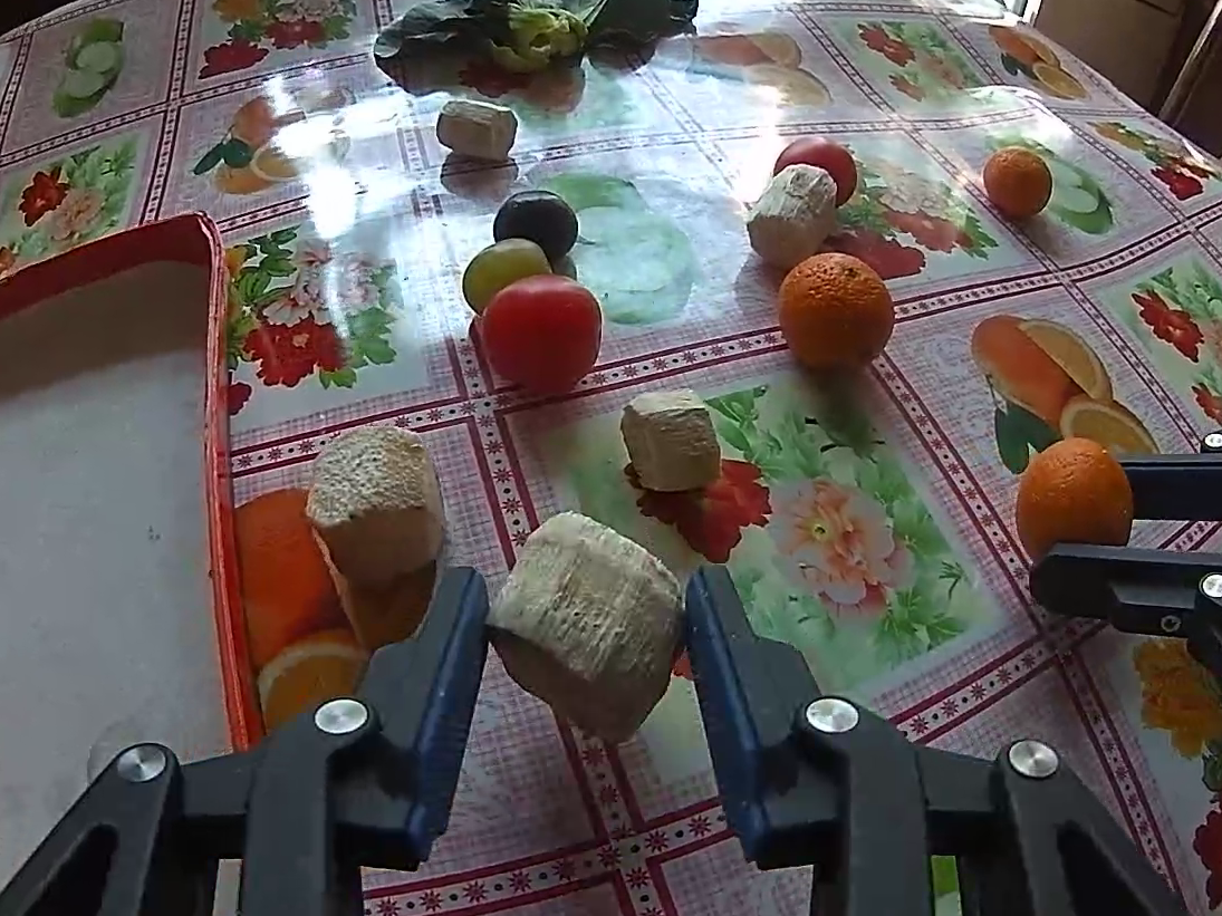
### Treating the picture as a map oriented with south at the top, which is further south: the pale chunk at column 671, row 440 or the beige chunk at column 584, row 622? Format: JSON
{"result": "the pale chunk"}

### Suppose the wrist-camera picture is spun 180 degrees. Of the pale chunk at column 671, row 440 or the beige chunk at column 584, row 622, which ends up closer to the image's top? Format: JSON
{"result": "the beige chunk"}

